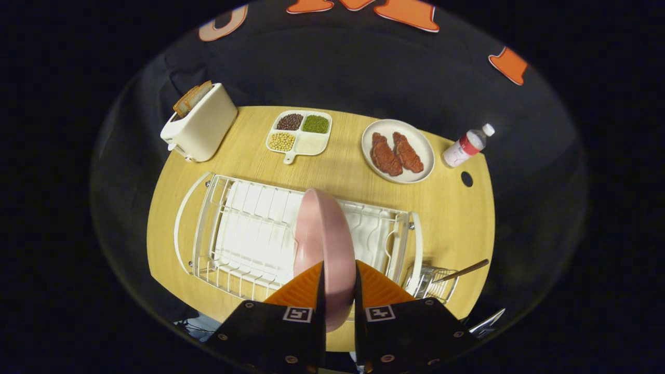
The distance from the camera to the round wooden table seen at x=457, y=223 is 35.1 cm.
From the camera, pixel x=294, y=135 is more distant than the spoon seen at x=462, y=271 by 18.4 cm.
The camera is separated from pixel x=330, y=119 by 40.7 cm.
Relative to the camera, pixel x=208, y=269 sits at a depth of 26.2 cm.
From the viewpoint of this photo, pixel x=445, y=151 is 39.1 cm away.
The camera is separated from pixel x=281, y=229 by 31.9 cm.
